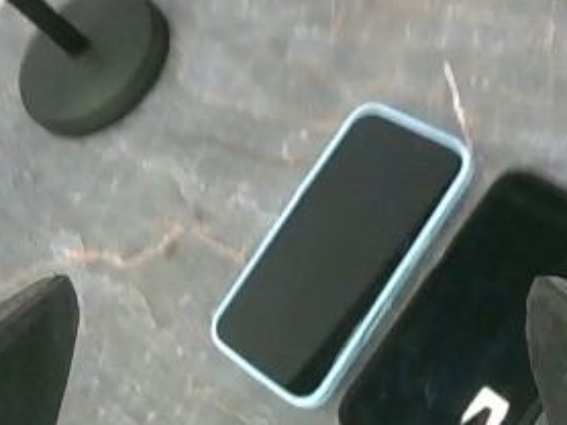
### Compute the depth of point column 284, row 311 in camera coordinates. Report lengths in inches.
15.6

### Camera-to-point column 182, row 142 range? Report lengths in inches.
19.0

### Does the camera see point column 437, row 385 at a greater distance than point column 500, row 37?
No

### How do the flat black phone at pixel column 488, row 338 and point column 176, row 107 compare, which is closer to the camera?
flat black phone at pixel column 488, row 338

### Which would the camera see as farther away: point column 429, row 356 or point column 284, row 111?
point column 284, row 111

### how far away is point column 437, row 385 from the flat black phone at pixel column 488, row 338
Report lengths in inches.
1.2

### Not the pixel distance, the real one: how far is point column 500, row 37 from point column 182, row 142? Report lengths in inches.
7.6

